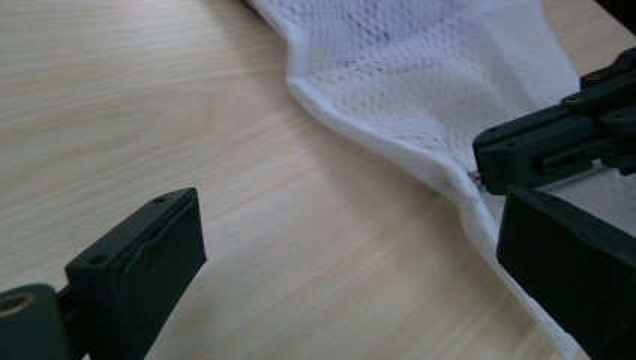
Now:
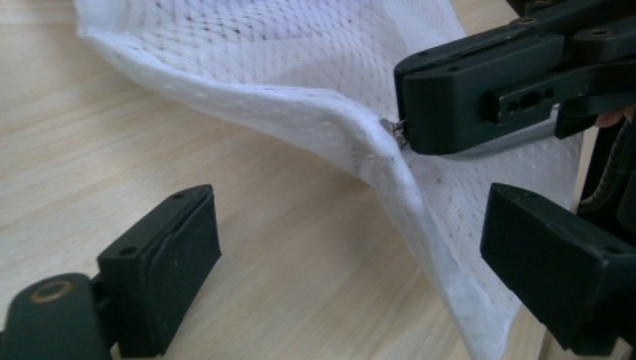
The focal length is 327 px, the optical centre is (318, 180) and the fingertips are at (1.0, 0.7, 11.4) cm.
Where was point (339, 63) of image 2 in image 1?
[454, 87]
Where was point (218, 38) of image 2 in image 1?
[366, 75]
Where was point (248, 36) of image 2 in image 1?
[387, 72]
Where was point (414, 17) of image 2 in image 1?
[517, 44]
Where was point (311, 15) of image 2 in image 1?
[431, 51]
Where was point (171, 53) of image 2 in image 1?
[337, 89]
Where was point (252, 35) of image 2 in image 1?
[390, 71]
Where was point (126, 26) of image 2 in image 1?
[312, 72]
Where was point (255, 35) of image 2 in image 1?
[392, 71]
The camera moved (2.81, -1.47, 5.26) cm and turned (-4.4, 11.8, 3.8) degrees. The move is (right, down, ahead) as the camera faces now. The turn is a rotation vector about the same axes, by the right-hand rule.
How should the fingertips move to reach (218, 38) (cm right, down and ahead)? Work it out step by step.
In image 1: (366, 75)
Lens distortion: small
Corrected for the turn = (366, 75) rotated by (4.4, -11.8, -3.8) degrees = (291, 47)
Shift in x = 291 - 218 = 73 px
Pixels from centre = 291 - 318 = -27 px
Depth = (focal length * move right - pixels from centre * move ahead) / shift = (327 * 2.81 - (-27) * 5.26) / 73 = (918.87 - (-142.02)) / 73 = 1060.89 / 73 = 14.5 cm
Right of the camera = (x - centre x) * depth / focal length = (218 - 318) * 14.5 / 327 = -4.4 cm
Down from the camera = (y - centre y) * depth / focal length = (38 - 180) * 14.5 / 327 = -6.3 cm
From the fingertips = (right, down, depth) - fingertips = (-4.4, -6.3, 14.5) - (1.0, 0.7, 11.4) = (-5.4, -7.0, 3.1) cm
If I closed now, would that point be between the fingertips? no
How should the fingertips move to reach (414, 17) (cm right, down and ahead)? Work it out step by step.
In image 1: (517, 44)
Lens distortion: too large to triangulate
Depth ~ 24.3 cm
Right of the camera = (x - centre x) * depth / focal length = (414 - 318) * 24.3 / 327 = 7.1 cm
Down from the camera = (y - centre y) * depth / focal length = (17 - 180) * 24.3 / 327 = -12.1 cm
From the fingertips = (right, down, depth) - fingertips = (7.1, -12.1, 24.3) - (1.0, 0.7, 11.4) = (6.1, -12.8, 12.9) cm
If I closed now, would that point be between the fingertips? no
